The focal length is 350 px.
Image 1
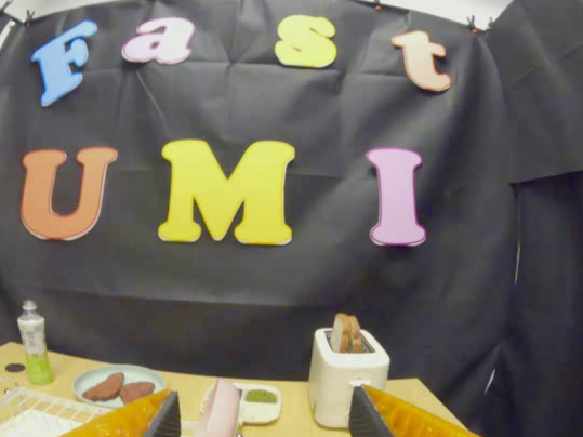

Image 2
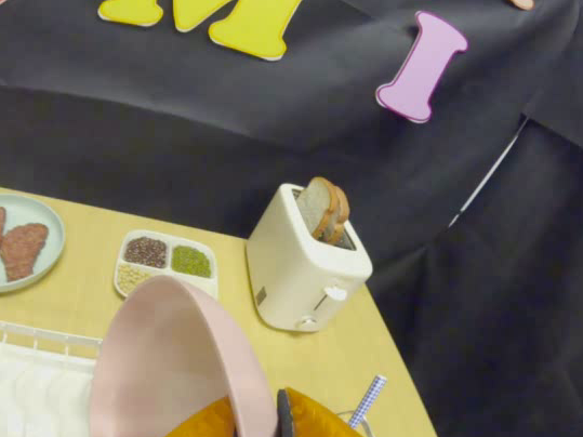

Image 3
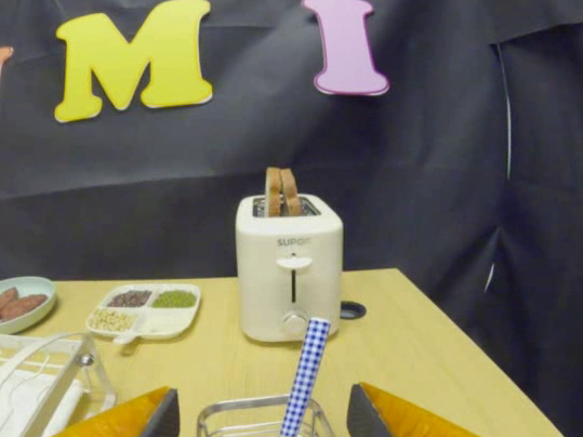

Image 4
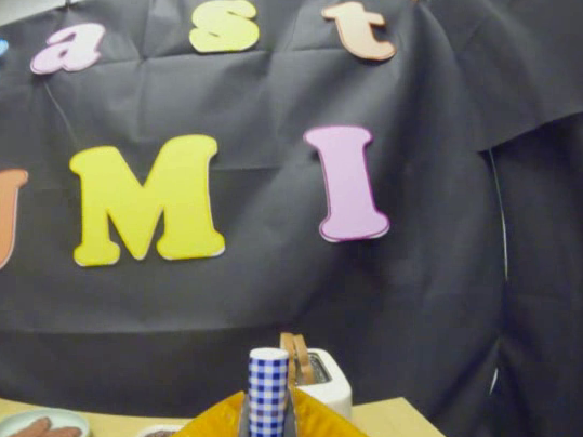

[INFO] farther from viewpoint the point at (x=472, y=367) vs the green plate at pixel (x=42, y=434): the point at (x=472, y=367)
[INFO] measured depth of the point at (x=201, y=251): 0.71 metres
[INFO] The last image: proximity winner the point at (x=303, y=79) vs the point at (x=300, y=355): the point at (x=300, y=355)
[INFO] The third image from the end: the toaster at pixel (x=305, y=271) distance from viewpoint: 0.46 metres
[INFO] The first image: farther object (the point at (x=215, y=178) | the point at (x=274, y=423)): the point at (x=215, y=178)
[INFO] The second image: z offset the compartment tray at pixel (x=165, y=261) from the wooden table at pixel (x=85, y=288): 0.11 metres
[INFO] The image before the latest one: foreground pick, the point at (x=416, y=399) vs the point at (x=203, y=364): the point at (x=416, y=399)
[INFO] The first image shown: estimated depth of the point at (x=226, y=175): 0.88 metres
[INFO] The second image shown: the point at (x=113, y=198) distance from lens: 0.64 metres
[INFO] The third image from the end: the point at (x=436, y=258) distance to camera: 1.01 metres
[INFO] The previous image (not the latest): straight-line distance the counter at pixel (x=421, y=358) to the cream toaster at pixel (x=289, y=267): 0.21 metres
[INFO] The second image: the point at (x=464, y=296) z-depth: 0.88 metres
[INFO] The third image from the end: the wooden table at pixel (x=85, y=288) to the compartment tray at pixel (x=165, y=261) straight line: 0.14 metres
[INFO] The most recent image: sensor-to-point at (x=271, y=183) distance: 0.76 metres
